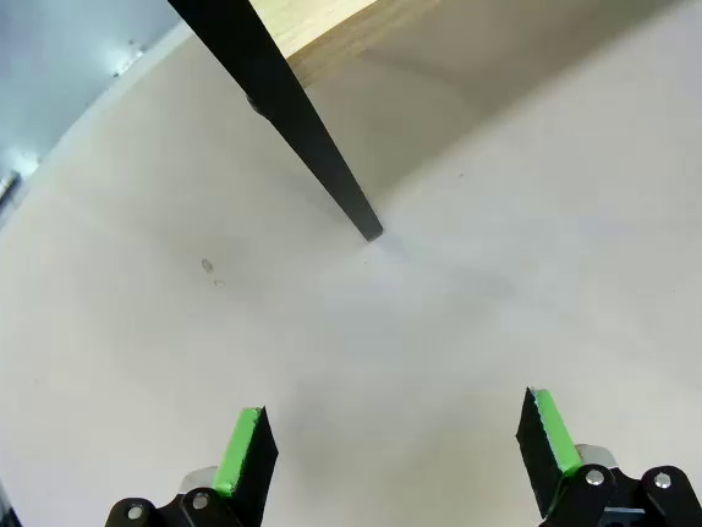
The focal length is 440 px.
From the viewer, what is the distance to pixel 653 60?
0.751 feet

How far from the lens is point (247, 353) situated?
0.813 ft

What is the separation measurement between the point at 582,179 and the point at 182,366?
263 mm

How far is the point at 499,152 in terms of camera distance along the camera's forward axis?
23.9 centimetres

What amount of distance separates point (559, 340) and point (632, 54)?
0.656ft

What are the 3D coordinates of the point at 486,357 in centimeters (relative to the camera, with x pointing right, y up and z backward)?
(7.2, -5.0, -22.4)

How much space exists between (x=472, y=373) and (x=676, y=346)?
0.12m

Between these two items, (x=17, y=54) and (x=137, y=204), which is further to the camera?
(x=17, y=54)

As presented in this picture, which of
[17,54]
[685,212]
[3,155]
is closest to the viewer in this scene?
[685,212]

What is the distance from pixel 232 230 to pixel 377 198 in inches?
3.47

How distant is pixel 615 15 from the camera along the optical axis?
0.782ft

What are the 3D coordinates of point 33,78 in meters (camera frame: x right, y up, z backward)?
(-1.144, 0.675, -1.204)

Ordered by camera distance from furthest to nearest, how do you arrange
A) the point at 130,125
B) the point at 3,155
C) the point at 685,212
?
1. the point at 3,155
2. the point at 130,125
3. the point at 685,212

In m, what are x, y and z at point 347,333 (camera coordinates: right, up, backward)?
(-0.002, -0.038, -0.239)

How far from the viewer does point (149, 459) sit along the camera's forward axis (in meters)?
0.25

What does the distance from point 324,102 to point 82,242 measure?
19.8 cm

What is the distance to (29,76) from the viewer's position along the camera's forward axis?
1186mm

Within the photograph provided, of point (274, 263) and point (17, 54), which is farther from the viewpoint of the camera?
point (17, 54)

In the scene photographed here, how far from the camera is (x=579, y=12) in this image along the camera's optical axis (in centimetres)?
24.3

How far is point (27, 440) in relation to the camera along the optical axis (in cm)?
27.1

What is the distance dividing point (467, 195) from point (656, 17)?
21.3 cm

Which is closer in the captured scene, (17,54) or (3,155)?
(17,54)

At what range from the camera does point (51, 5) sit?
1.04 meters
